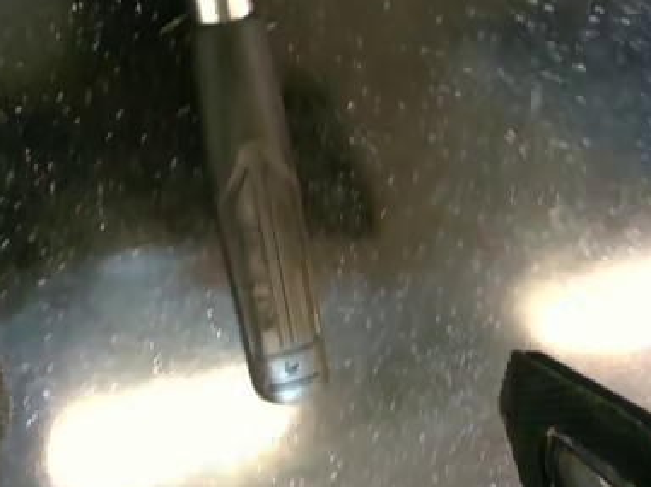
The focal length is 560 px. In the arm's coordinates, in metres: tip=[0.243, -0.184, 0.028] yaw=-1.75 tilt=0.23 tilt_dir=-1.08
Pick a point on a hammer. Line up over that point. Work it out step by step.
Hammer: pixel (257, 253)
Where the gripper would land: (238, 292)
Offset right in the picture ≈ 0.001 m
Offset up in the picture ≈ 0.017 m
Picture right, in the arm's axes = (cos(yaw), sin(yaw)) = (cos(-1.75), sin(-1.75)) = (-0.178, -0.984)
Picture up, in the arm's axes = (-sin(yaw), cos(yaw)) = (0.984, -0.178)
Move = offset right × picture right + offset up × picture up = 0.001 × (-0.178, -0.984) + 0.017 × (0.984, -0.178) = (0.017, -0.004) m
Target = tip + move = (0.243, -0.184) + (0.017, -0.004) = (0.260, -0.188) m
Distance to move = √(0.017² + (-0.004)²) = 0.017 m
Lined up to begin with (within 0.02 m)? 0.017 < 0.02, so yes
